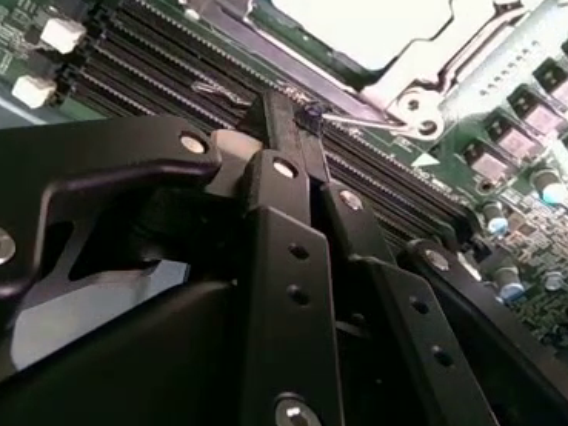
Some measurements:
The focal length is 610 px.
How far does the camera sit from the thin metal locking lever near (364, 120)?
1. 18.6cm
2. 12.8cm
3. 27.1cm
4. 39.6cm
1.
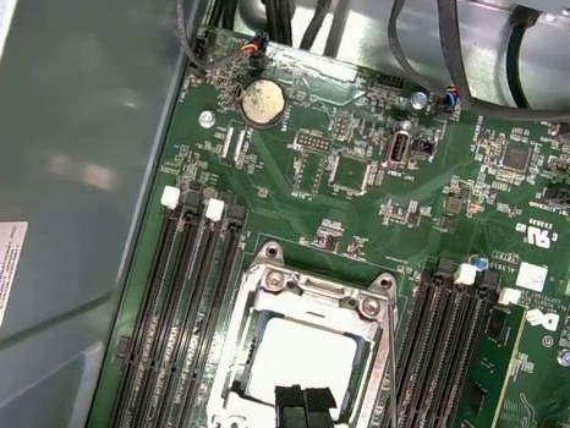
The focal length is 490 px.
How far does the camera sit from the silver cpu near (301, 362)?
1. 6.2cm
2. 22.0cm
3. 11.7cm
2.
